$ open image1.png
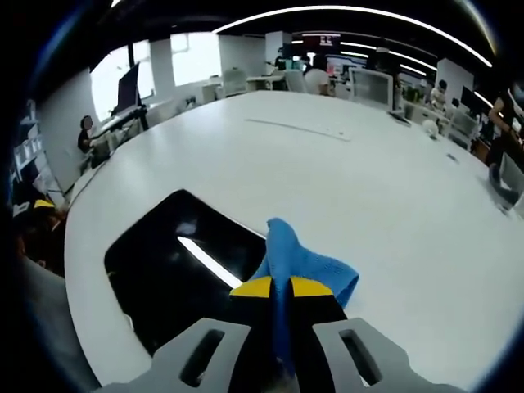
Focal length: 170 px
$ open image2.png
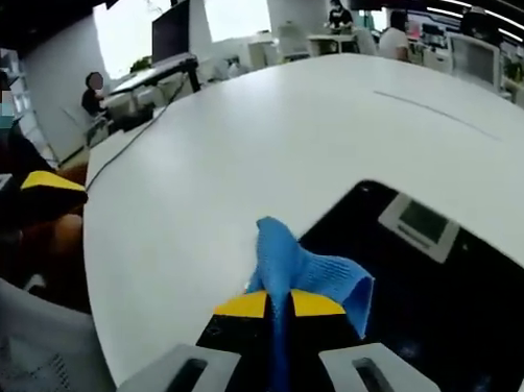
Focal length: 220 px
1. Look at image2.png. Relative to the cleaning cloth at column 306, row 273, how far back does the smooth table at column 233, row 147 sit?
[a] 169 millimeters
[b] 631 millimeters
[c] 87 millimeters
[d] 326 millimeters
[a] 169 millimeters
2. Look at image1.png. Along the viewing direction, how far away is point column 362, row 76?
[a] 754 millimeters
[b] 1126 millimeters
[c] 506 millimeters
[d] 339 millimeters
[b] 1126 millimeters
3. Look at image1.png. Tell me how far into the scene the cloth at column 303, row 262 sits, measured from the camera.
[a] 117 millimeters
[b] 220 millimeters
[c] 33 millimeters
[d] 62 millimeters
[a] 117 millimeters
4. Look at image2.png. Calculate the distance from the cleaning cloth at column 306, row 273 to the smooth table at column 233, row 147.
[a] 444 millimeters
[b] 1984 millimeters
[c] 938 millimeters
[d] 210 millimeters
[d] 210 millimeters
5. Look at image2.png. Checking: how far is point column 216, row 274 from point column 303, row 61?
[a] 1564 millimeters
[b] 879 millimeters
[b] 879 millimeters
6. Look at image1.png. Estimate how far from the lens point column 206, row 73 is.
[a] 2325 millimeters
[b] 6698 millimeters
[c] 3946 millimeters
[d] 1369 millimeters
[c] 3946 millimeters
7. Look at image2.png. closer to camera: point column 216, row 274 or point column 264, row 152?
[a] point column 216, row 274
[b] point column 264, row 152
[a] point column 216, row 274
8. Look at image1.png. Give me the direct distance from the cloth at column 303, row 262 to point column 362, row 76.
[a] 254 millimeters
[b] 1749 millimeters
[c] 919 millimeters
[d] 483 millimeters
[b] 1749 millimeters
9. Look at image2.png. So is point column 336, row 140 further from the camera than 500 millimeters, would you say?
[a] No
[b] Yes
[a] No
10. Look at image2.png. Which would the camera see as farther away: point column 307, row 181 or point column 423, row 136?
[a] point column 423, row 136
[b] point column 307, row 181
[a] point column 423, row 136
